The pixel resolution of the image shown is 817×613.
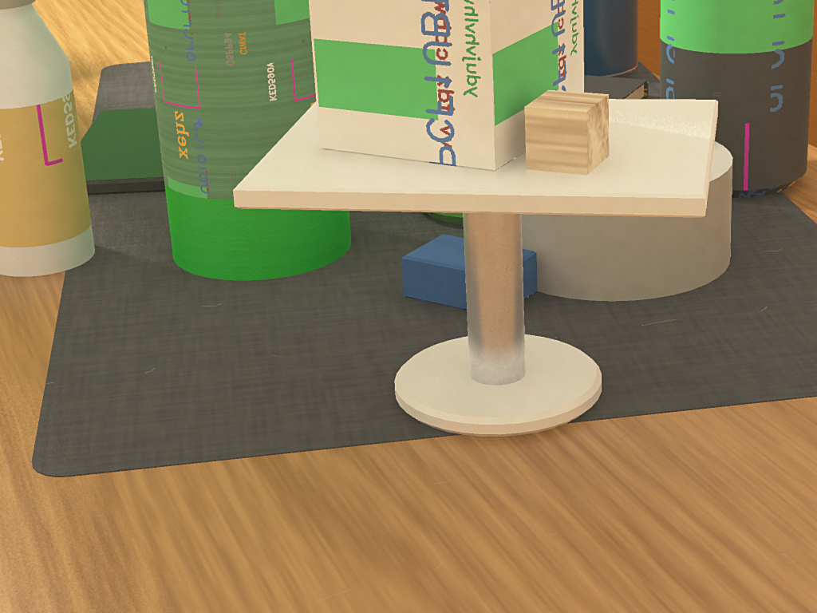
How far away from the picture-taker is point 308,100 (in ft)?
2.442

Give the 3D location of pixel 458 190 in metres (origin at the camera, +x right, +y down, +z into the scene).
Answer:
(0.017, -0.039, 0.551)

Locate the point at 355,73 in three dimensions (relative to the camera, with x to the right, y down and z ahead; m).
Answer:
(-0.019, -0.083, 0.582)

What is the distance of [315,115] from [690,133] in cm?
14.9

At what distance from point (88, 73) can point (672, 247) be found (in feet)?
1.879

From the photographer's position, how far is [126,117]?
1007 millimetres

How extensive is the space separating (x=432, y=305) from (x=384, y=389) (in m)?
0.087

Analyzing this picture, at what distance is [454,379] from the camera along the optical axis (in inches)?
24.98

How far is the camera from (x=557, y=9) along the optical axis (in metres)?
0.589

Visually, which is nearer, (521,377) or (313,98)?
(521,377)

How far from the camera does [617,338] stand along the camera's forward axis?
0.682 metres

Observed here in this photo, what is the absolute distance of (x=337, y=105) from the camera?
59.1 centimetres

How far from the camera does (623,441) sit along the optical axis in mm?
598

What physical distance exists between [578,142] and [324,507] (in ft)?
0.501

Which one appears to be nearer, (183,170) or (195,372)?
(195,372)

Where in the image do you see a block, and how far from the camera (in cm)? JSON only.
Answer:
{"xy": [566, 132], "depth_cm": 55.6}

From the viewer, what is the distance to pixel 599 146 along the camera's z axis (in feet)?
1.858

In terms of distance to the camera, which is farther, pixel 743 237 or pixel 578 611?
pixel 743 237
